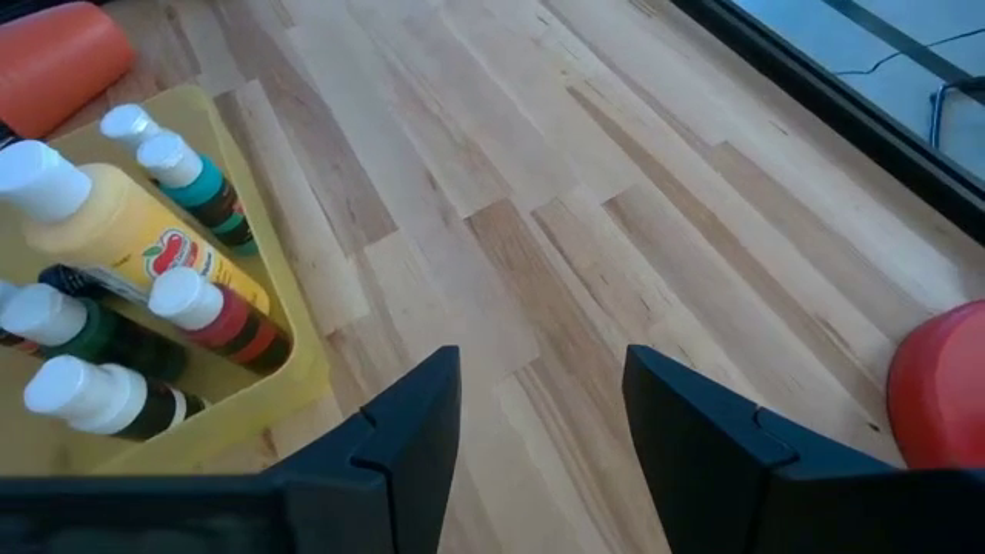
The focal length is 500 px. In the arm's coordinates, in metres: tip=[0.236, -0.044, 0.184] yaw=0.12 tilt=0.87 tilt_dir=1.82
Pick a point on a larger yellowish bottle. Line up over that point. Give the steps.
Larger yellowish bottle: at (100, 225)
Spot straight below the gripper: (571, 475)
Error right in the picture ≈ -0.202 m
Error up in the picture ≈ 0.089 m
Picture right, in the arm's axes = (cos(yaw), sin(yaw)) = (cos(0.12), sin(0.12)) = (0.993, 0.120)
Picture up, in the arm's axes = (-sin(yaw), cos(yaw)) = (-0.120, 0.993)
Move = error right · picture right + error up · picture up = -0.202 · (0.993, 0.120) + 0.089 · (-0.120, 0.993) = (-0.211, 0.064) m
Target = tip + move = (0.236, -0.044) + (-0.211, 0.064) = (0.025, 0.020) m
Distance to move = √((-0.211)² + 0.064²) = 0.220 m
Already lined up (within 0.02 m)? 0.220 ≥ 0.02, so no
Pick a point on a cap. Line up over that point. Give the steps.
Cap: at (46, 185)
Spot straight below the gripper: (571, 475)
Error right in the picture ≈ -0.205 m
Error up in the picture ≈ 0.092 m
Picture right, in the arm's axes = (cos(yaw), sin(yaw)) = (cos(0.12), sin(0.12)) = (0.993, 0.120)
Picture up, in the arm's axes = (-sin(yaw), cos(yaw)) = (-0.120, 0.993)
Move = error right · picture right + error up · picture up = -0.205 · (0.993, 0.120) + 0.092 · (-0.120, 0.993) = (-0.215, 0.067) m
Target = tip + move = (0.236, -0.044) + (-0.215, 0.067) = (0.021, 0.023) m
Distance to move = √((-0.215)² + 0.067²) = 0.225 m
Already lined up (within 0.02 m)? 0.225 ≥ 0.02, so no
